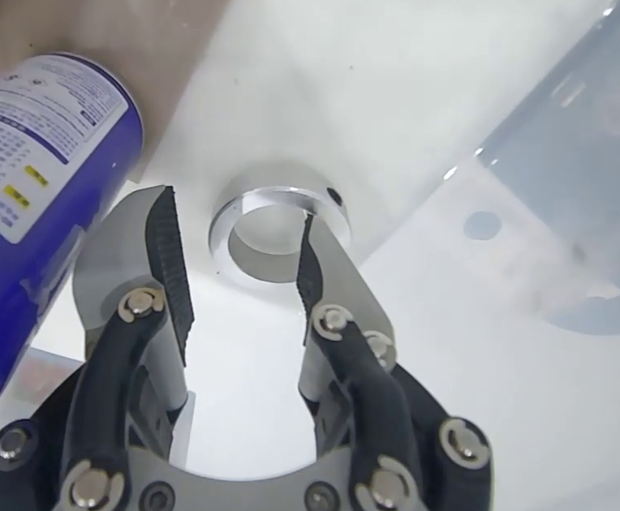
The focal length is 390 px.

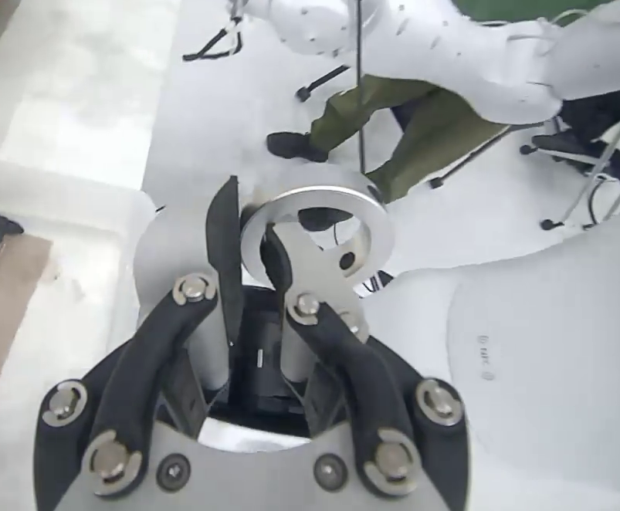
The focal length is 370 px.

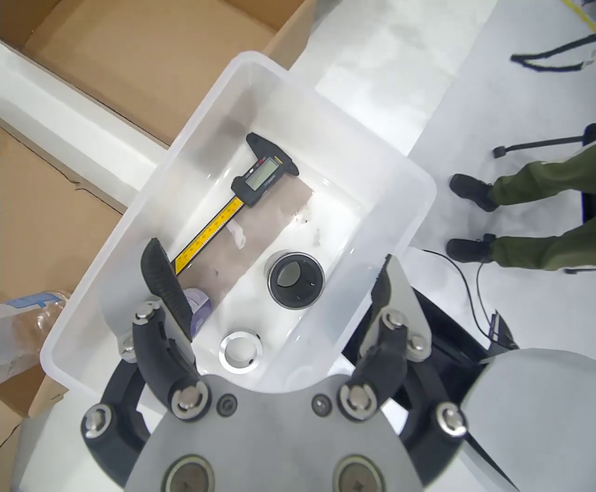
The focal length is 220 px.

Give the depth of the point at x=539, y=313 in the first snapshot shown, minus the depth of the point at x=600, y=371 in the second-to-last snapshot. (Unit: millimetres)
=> -109 mm
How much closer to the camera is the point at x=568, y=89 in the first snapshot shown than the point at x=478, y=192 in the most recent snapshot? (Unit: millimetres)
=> 886 mm
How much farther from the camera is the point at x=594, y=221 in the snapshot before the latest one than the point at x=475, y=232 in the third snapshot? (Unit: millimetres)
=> 1528 mm
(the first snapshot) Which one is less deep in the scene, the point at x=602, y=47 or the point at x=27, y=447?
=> the point at x=27, y=447
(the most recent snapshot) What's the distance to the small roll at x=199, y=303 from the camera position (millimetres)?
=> approximately 223 mm
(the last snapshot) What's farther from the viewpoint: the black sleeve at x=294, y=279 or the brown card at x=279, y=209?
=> the brown card
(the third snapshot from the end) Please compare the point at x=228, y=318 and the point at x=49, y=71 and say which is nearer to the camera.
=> the point at x=49, y=71
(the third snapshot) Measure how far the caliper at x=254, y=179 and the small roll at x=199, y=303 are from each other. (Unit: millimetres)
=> approximately 143 mm
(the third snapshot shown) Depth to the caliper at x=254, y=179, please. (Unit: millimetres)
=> approximately 247 mm
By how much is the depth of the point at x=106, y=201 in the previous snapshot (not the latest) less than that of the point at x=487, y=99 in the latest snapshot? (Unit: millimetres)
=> 771 mm
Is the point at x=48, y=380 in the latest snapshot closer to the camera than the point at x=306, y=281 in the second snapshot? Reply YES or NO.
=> NO
